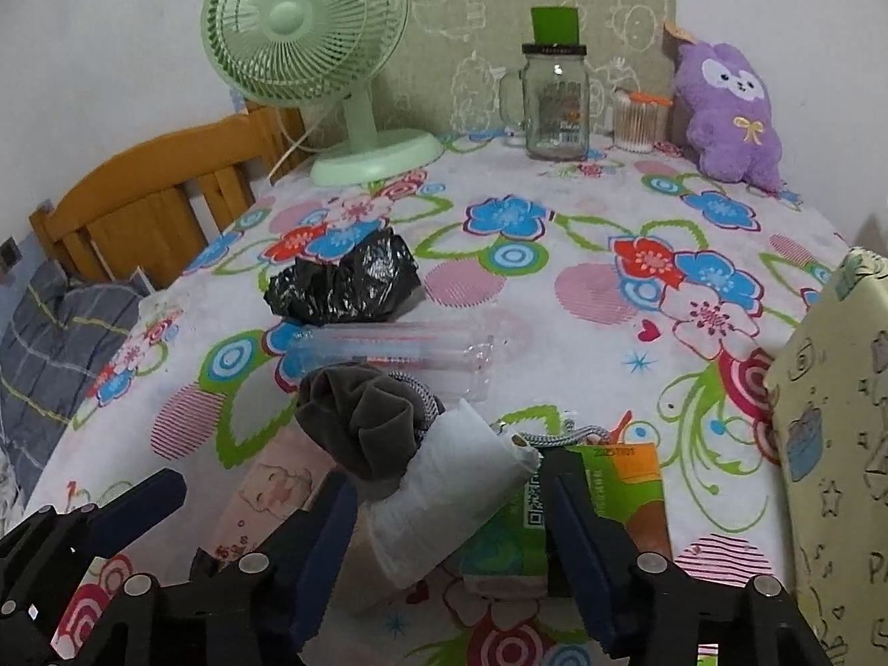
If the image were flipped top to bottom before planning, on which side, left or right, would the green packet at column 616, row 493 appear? Right.
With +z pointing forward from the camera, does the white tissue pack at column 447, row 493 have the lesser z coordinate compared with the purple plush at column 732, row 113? Yes.
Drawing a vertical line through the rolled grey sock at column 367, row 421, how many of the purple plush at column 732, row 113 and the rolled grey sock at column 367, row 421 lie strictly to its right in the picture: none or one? One.
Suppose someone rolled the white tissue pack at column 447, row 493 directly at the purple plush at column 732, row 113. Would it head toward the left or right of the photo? Right.
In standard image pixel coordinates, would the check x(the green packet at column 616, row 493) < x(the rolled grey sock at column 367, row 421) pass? No.
